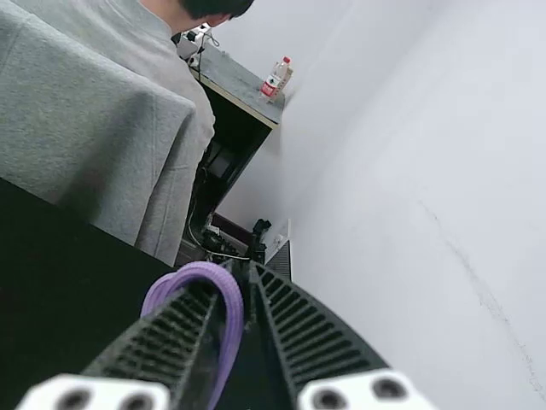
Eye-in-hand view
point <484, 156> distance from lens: 83 centimeters
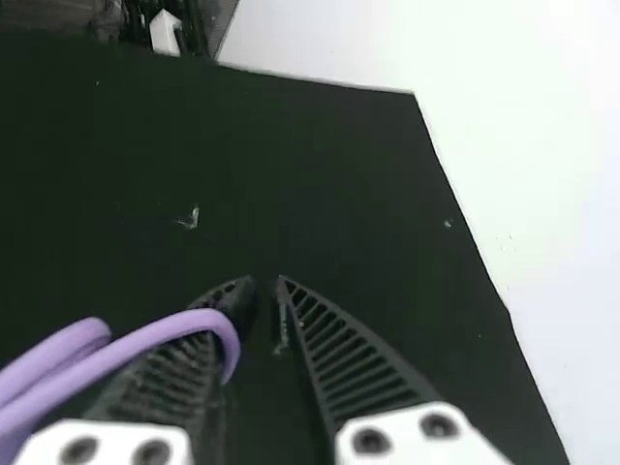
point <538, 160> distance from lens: 40 centimeters
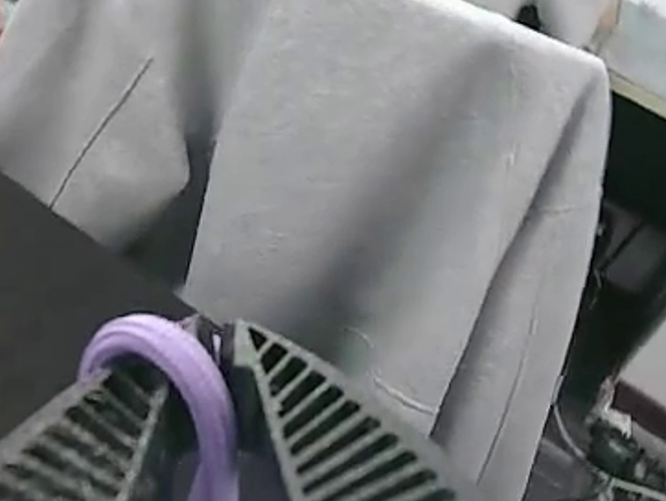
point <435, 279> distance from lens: 70 centimeters
